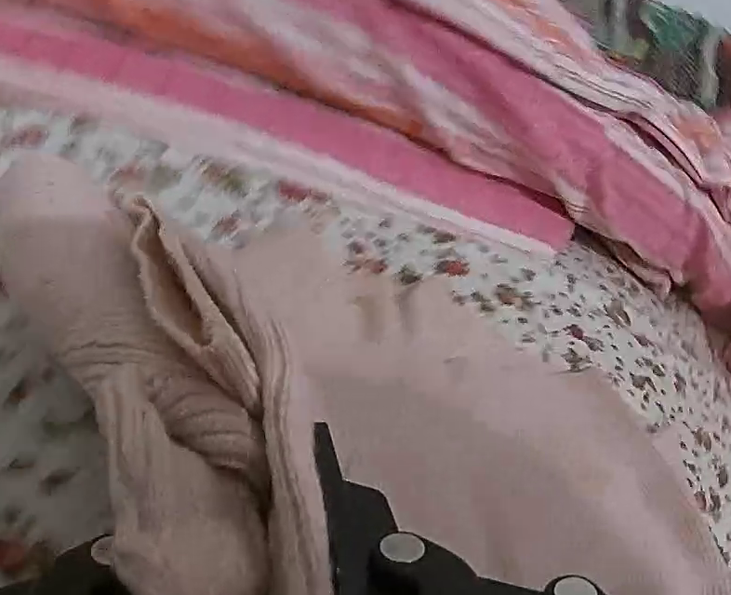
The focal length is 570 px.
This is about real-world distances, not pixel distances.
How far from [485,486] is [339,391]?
0.256 feet

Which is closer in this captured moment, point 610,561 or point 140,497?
point 140,497

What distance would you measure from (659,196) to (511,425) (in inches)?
15.17

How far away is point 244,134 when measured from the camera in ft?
1.300

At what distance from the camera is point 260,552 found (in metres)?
0.085

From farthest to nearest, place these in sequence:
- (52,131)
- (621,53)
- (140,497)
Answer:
(621,53), (52,131), (140,497)

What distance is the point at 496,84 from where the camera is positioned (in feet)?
1.490

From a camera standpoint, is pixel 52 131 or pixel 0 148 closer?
pixel 0 148

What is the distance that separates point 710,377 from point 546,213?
0.257 meters

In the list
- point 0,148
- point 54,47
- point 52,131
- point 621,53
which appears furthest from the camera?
point 621,53

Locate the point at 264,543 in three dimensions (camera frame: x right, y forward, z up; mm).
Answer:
(-15, 87, -40)

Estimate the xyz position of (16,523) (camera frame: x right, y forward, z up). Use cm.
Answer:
(-11.1, 15.2, -7.6)

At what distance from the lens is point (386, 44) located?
1.399 feet

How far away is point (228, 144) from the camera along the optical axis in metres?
0.388

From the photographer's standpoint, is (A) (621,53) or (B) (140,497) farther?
(A) (621,53)

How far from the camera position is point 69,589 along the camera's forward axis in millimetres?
64

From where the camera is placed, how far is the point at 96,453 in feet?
0.611

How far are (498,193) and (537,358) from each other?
203 mm

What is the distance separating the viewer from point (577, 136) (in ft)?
1.609

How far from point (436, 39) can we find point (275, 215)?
0.207 metres

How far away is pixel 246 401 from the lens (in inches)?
4.06

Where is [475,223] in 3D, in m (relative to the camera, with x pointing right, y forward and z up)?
(0.095, 0.479, 0.061)

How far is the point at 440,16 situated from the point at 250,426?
413 millimetres
